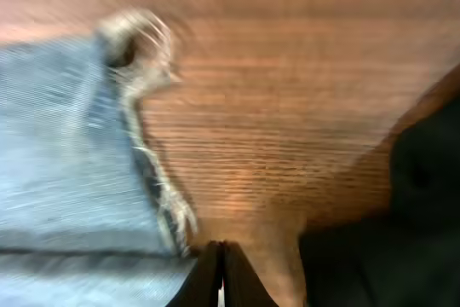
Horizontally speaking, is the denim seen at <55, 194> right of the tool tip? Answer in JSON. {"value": false}
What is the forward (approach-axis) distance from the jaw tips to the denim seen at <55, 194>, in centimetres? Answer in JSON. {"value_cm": 3.1}
